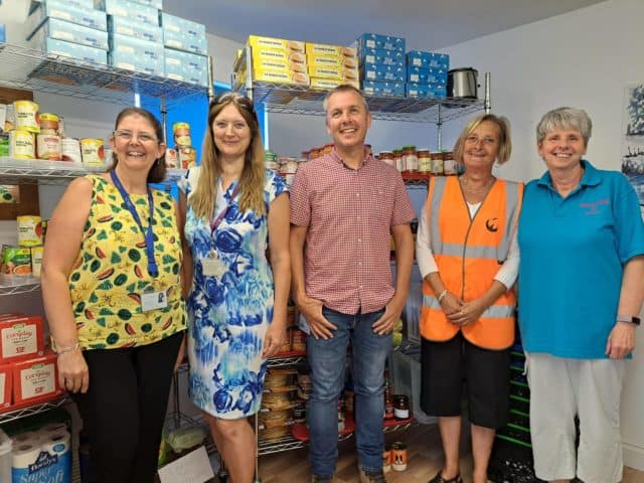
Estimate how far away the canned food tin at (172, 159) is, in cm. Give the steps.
Edges: (171, 148), (172, 168)
Real size ≈ 9.0 cm
Apparent size = sqrt((172 - 171)^2 + (168 - 148)^2) = 20 px
Focal length ≈ 450 px
Depth = focal length * real size / apparent size = 450 * 9.0 / 20 = 202.5 cm
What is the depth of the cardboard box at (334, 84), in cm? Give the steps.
Edges: (309, 83), (358, 85)
Real size ≈ 24.6 cm
Apparent size = sqrt((358 - 309)^2 + (85 - 83)^2) = 49 px
Depth = focal length * real size / apparent size = 450 * 24.6 / 49 = 225.9 cm
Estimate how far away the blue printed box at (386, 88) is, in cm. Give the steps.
Edges: (361, 87), (405, 90)
Real size ≈ 23.3 cm
Apparent size = sqrt((405 - 361)^2 + (90 - 87)^2) = 44 px
Depth = focal length * real size / apparent size = 450 * 23.3 / 44 = 238.3 cm
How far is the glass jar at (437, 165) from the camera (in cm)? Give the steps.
Edges: (437, 152), (437, 175)
Real size ≈ 12.8 cm
Apparent size = 175 - 152 = 23 px
Depth = focal length * real size / apparent size = 450 * 12.8 / 23 = 250.4 cm
